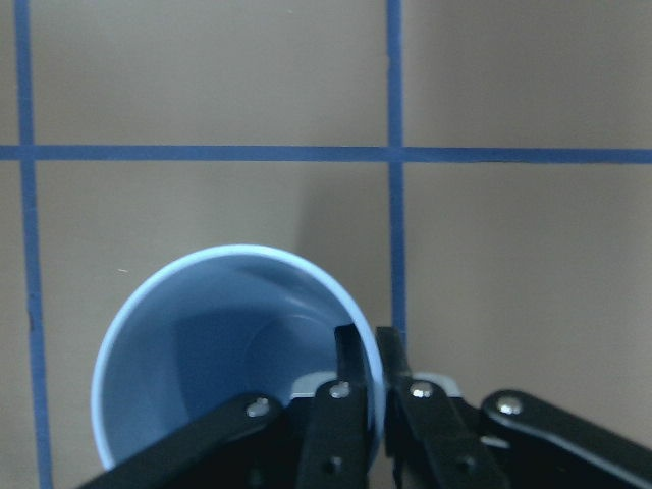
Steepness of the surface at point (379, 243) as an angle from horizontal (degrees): 0°
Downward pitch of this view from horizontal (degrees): 89°
